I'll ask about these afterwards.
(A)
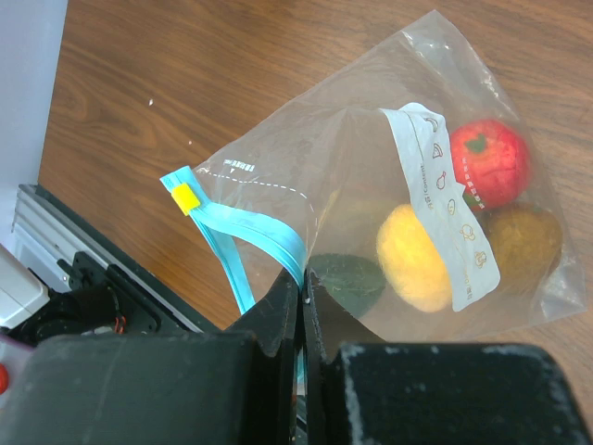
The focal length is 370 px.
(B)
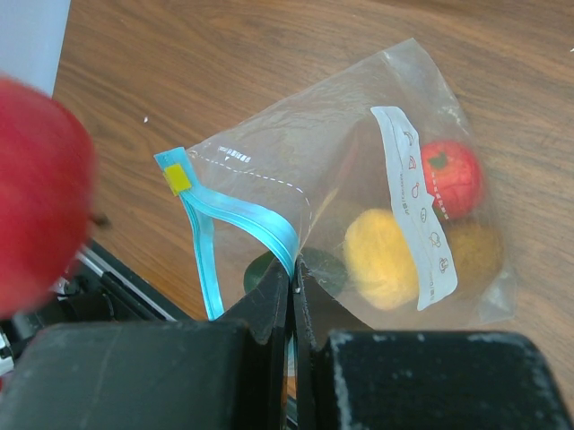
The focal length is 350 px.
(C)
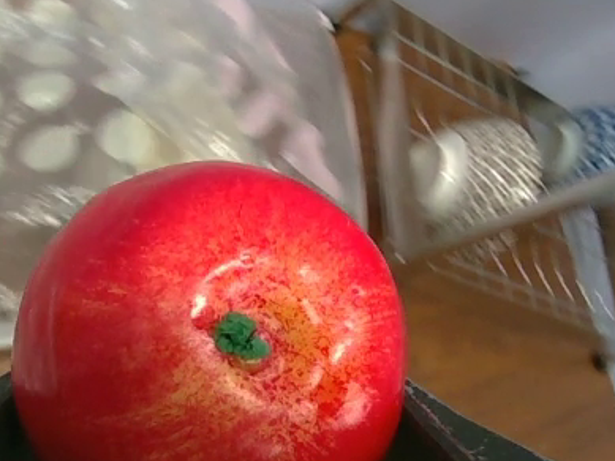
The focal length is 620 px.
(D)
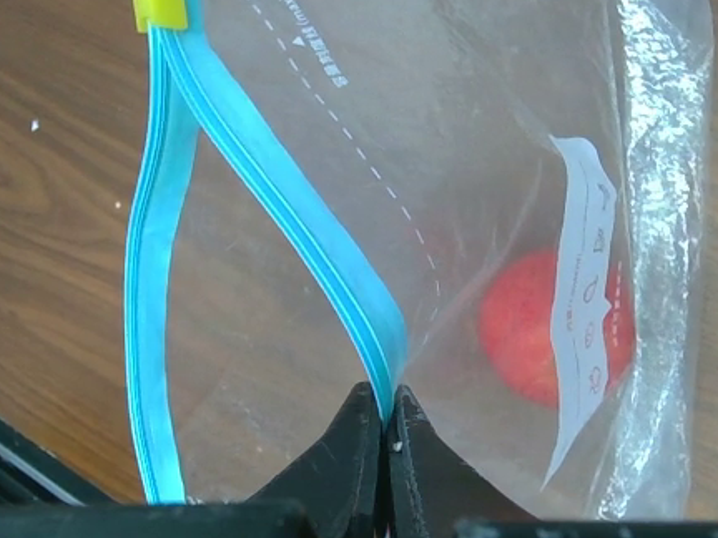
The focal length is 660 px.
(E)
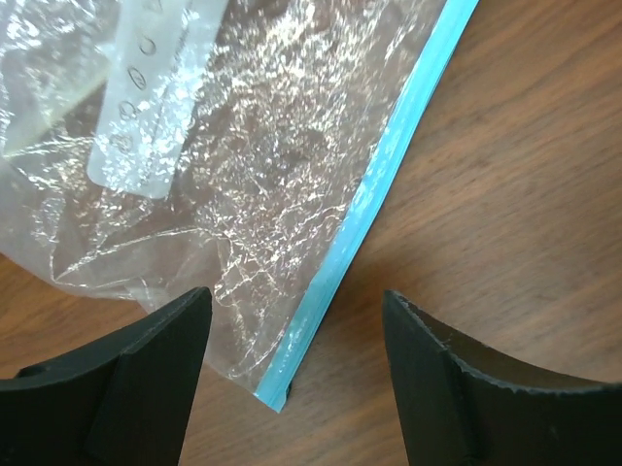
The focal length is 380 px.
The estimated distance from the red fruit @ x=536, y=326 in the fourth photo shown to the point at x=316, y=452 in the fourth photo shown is 9.8 in.
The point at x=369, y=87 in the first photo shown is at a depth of 13.2 in.
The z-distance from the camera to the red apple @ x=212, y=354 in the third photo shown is 3.6 in.
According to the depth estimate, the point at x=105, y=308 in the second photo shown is 20.6 in from the camera.
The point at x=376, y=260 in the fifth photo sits 7.4 in from the camera.
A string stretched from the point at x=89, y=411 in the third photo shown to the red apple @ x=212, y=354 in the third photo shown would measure 0.8 in.
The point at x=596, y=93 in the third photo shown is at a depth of 31.9 in.
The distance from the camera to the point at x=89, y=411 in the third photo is 3.5 in.
